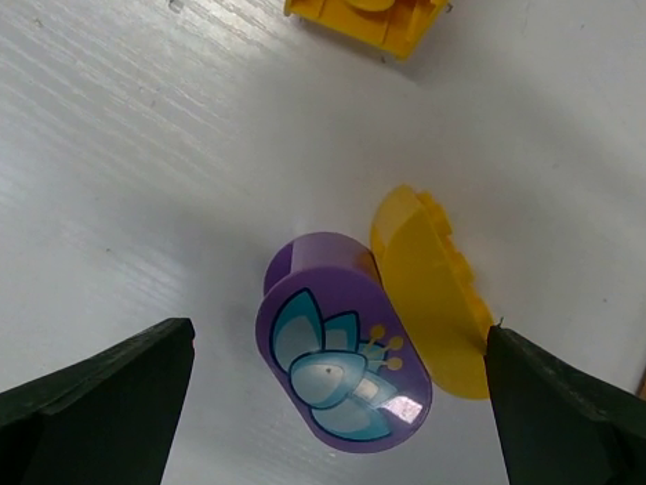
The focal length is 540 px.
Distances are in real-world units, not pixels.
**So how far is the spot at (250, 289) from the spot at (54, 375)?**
The spot at (54, 375) lies at a distance from the spot at (250, 289) of about 7.8cm.

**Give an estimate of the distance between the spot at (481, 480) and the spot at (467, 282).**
The spot at (481, 480) and the spot at (467, 282) sit about 9.8cm from each other.

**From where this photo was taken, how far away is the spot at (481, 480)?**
The spot at (481, 480) has a depth from the camera of 20.1cm.

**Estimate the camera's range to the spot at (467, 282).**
The picture puts the spot at (467, 282) at a depth of 15.0cm.

